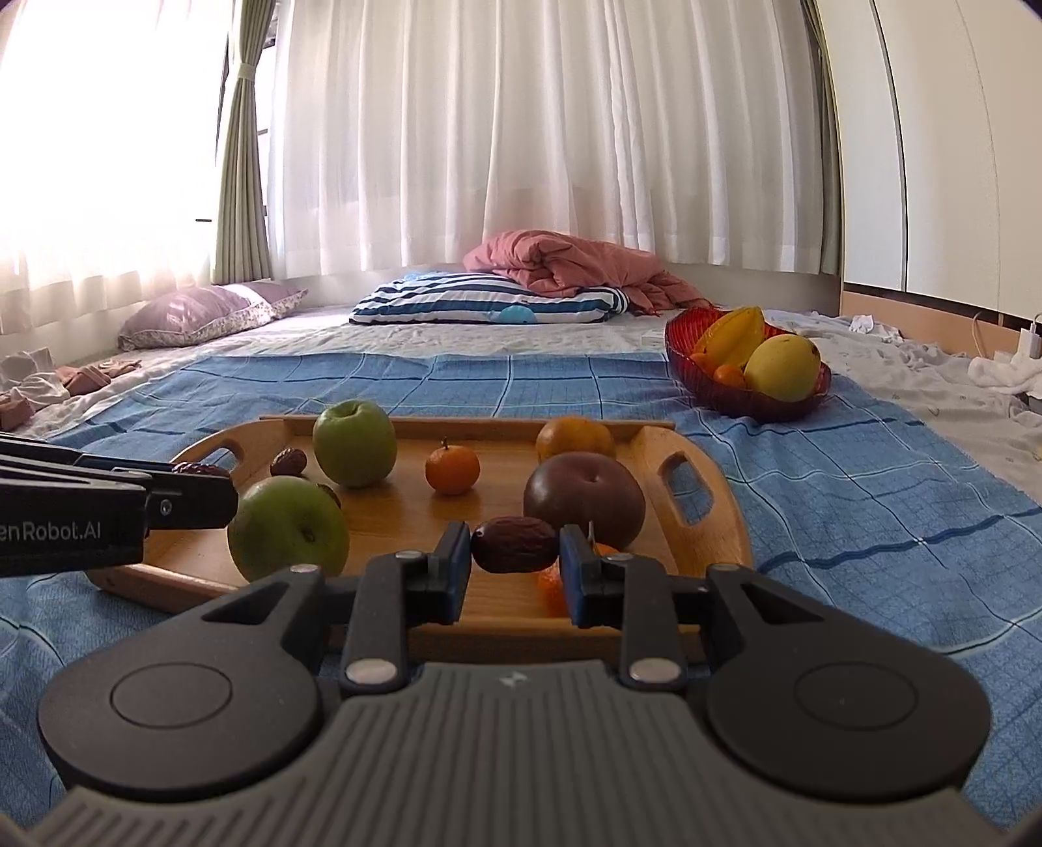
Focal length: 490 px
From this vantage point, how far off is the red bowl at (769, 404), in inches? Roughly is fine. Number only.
18

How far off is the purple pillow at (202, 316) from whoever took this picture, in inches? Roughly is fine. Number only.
47

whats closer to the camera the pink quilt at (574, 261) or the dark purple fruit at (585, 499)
dark purple fruit

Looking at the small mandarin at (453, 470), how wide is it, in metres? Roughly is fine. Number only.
0.04

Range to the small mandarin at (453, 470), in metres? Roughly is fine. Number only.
0.31

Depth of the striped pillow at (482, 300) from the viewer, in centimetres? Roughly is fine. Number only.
119

